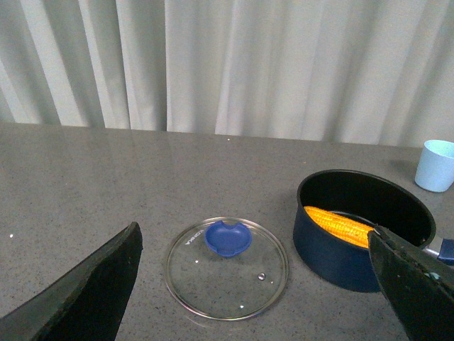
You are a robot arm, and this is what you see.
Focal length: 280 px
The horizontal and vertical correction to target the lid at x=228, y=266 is 0.6 cm left and 23.1 cm down.
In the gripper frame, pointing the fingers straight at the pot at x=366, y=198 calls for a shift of 21.6 cm right and 18.9 cm down.
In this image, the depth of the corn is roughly 36.3 cm.
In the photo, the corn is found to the right of the gripper.
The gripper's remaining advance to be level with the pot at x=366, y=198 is 29.4 cm.
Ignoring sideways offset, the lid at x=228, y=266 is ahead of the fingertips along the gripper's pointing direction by 19.5 cm.
